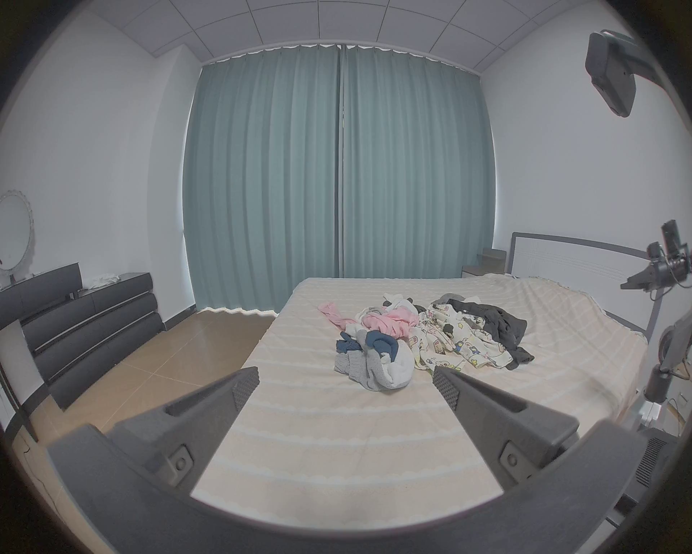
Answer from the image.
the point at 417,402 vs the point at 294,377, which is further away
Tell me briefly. The point at 294,377 is further.
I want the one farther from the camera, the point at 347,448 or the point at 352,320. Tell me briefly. I think the point at 352,320.
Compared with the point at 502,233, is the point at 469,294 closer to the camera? yes
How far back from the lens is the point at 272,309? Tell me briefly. Depth: 1785 mm.
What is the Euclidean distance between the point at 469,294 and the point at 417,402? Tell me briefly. They're about 998 mm apart.
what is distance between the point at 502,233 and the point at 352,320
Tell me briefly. About 1986 mm.
